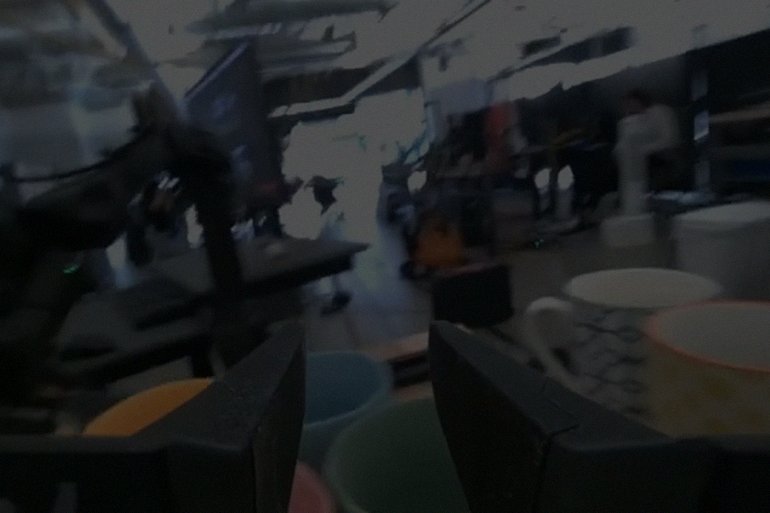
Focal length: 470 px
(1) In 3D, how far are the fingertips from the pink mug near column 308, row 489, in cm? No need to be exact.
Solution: 11
